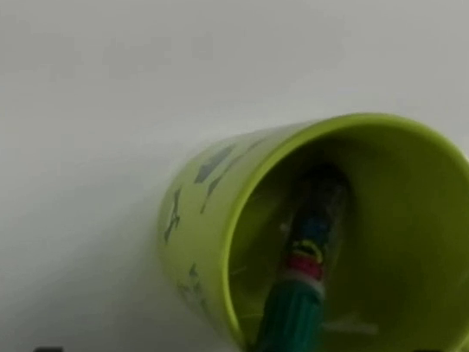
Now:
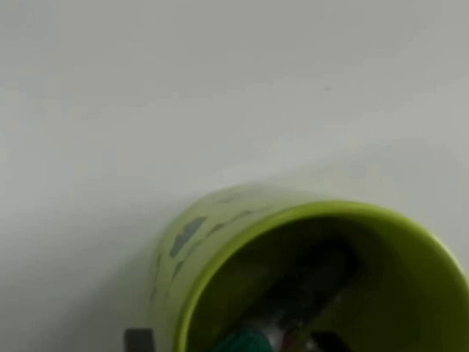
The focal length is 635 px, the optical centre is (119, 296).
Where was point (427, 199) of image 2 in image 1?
hidden
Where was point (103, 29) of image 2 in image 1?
out of view
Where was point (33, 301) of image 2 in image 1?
[42, 236]
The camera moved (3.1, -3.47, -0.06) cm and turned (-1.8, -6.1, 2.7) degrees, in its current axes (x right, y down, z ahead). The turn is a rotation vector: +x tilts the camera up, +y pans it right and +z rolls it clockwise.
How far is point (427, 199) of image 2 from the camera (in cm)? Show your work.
In image 1: hidden, so can't triangulate
Depth by eye ~ 26.5 cm
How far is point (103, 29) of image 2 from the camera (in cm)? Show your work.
In image 1: out of view, so can't triangulate
Depth by eye ~ 24.5 cm
